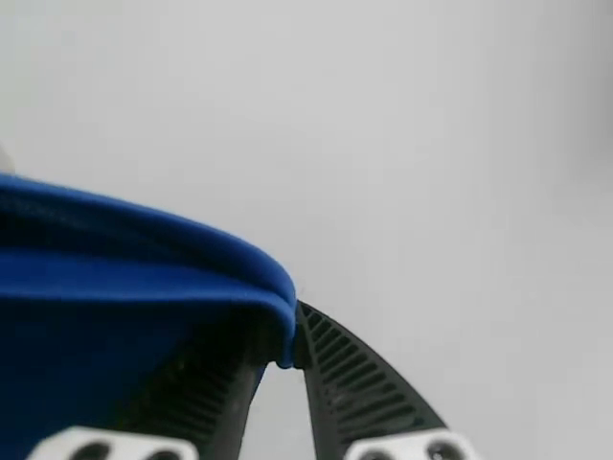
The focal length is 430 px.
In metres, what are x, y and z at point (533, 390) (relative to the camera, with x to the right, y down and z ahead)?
(0.190, 0.140, 0.379)

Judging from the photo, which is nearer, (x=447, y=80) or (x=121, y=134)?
(x=121, y=134)

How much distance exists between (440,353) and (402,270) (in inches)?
3.05

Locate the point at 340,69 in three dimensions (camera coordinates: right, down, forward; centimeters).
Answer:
(1.9, -12.5, 33.5)

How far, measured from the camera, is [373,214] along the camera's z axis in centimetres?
34.4

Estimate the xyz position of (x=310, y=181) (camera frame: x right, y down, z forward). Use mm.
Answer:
(-4, -38, 334)

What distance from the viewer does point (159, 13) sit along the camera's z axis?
1.020ft

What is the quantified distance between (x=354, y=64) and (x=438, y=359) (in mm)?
248

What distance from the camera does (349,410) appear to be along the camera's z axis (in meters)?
0.086

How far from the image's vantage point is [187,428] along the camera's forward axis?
8.0 cm

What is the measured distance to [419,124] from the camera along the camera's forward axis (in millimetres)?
349

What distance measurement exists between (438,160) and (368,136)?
2.45 inches

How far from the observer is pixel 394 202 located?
0.348 metres

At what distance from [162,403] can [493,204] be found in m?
0.337

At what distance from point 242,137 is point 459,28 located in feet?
0.649

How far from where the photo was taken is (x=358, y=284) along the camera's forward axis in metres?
0.344

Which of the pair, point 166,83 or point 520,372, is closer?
point 166,83

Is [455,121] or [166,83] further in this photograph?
[455,121]

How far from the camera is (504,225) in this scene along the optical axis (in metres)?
0.367

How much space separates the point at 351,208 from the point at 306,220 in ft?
0.125

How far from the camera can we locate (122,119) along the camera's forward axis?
12.17 inches
